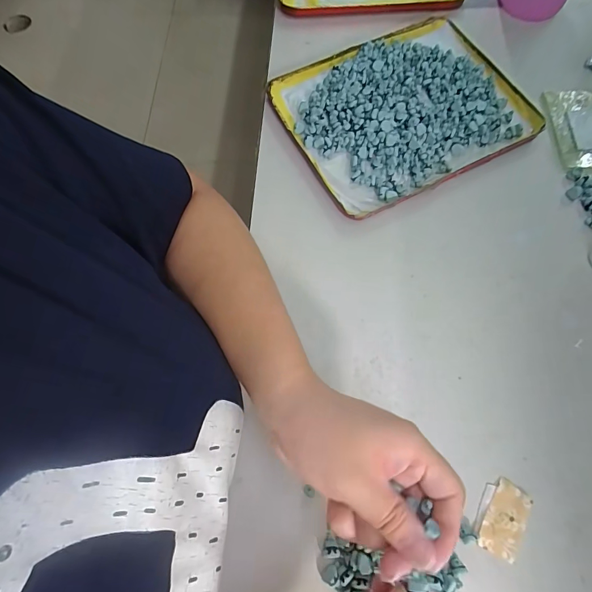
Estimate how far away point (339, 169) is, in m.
0.393
